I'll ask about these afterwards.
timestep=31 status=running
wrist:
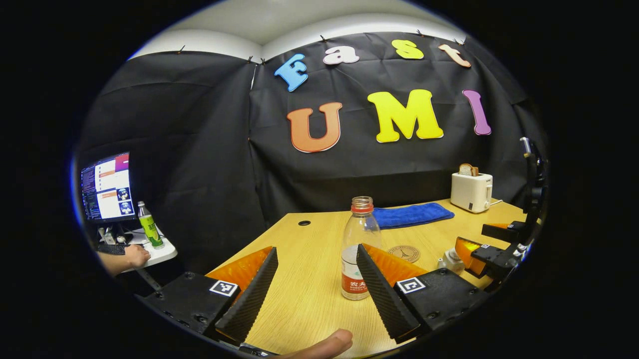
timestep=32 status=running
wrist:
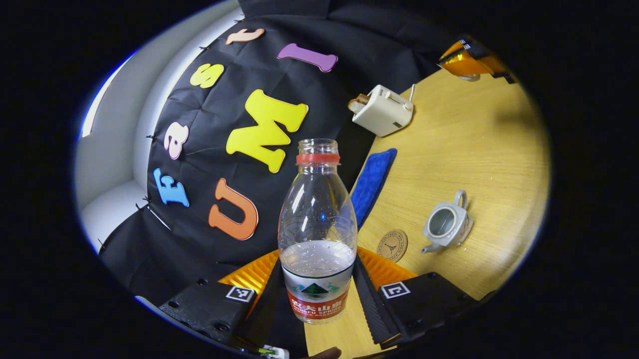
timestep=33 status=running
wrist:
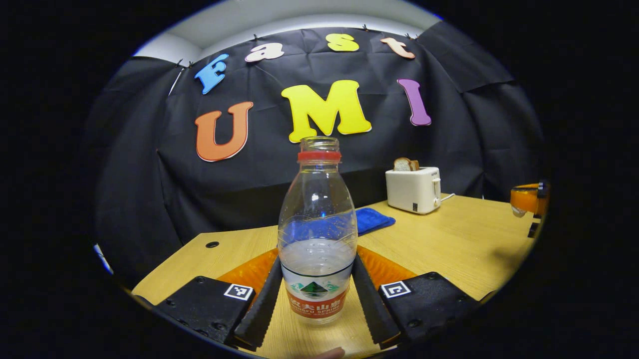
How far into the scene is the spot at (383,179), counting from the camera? 630 mm
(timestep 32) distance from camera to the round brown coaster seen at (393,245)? 287 mm
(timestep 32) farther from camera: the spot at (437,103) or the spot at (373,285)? The spot at (437,103)
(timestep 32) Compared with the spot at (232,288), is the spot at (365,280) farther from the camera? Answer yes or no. Yes
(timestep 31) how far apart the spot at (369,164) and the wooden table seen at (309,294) 616 mm
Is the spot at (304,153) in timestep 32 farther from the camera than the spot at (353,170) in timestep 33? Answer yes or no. No
